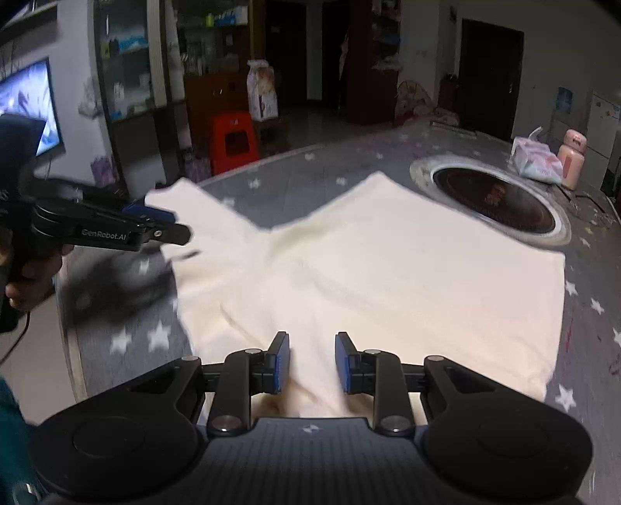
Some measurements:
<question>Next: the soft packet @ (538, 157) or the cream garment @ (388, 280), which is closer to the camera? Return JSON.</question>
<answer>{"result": "cream garment"}</answer>
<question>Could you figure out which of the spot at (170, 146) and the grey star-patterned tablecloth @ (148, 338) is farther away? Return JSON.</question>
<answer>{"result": "spot at (170, 146)"}</answer>
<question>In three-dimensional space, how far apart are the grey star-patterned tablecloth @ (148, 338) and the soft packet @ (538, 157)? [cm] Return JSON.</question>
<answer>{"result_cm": 75.5}</answer>
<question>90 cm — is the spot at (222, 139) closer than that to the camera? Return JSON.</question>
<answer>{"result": false}</answer>
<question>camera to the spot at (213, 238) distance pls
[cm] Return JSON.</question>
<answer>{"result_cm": 27.9}</answer>
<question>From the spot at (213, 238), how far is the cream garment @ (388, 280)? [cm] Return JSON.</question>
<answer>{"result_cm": 17.3}</answer>
